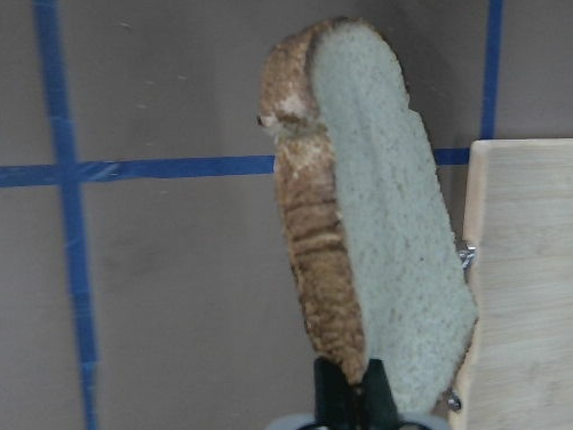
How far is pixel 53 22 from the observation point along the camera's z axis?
0.24 meters

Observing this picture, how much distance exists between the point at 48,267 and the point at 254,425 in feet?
0.50

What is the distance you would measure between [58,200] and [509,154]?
9.99 inches

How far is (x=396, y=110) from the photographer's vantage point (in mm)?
181

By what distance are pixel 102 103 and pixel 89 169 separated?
0.108 ft

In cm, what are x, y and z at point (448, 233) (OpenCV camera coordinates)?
(6.1, 0.7, 19.5)

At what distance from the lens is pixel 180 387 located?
0.31 meters

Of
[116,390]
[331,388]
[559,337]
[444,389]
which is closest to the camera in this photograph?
[331,388]

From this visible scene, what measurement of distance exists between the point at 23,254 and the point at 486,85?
27.0cm

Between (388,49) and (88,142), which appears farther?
(88,142)

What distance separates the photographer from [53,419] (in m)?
0.29

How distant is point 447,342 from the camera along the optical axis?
7.04 inches

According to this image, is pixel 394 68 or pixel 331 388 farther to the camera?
pixel 394 68

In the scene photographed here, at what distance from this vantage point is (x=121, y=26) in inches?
9.85

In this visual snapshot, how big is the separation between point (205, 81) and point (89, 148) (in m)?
0.07

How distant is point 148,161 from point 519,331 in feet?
0.84

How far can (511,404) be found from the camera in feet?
1.18

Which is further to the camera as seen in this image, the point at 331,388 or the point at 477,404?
the point at 477,404

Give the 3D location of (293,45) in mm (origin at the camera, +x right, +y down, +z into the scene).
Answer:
(2, -47, 143)

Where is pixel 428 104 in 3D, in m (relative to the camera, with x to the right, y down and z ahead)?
(0.083, -0.064, 0.303)

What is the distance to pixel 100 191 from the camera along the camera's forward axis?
0.27 metres

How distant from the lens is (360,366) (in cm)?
14.2

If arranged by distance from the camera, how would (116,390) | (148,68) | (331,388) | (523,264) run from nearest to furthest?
(331,388)
(148,68)
(116,390)
(523,264)
